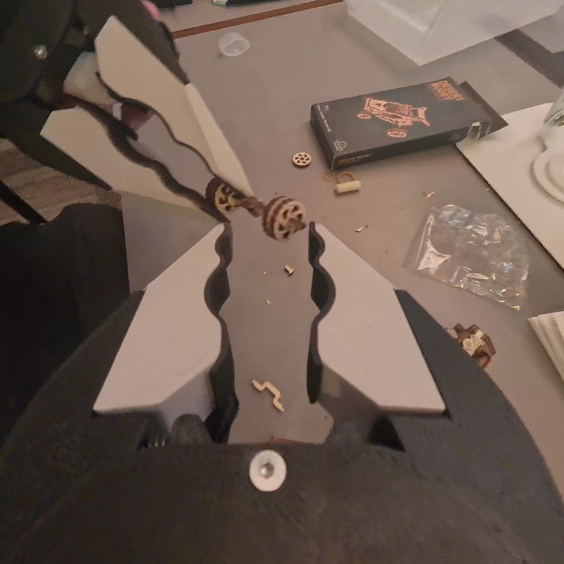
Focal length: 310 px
### From the camera, how far is the tabletop at column 302, row 93? No need to be exact. Don't use digits.
Forty-one centimetres

### What depth does the camera see the surface at column 428, row 171 at? No need to be exact. Don't use digits.
Thirty-five centimetres

### Please compare the surface at column 277, row 169 and the surface at column 436, row 375 and say which is nearer to the camera.
The surface at column 436, row 375

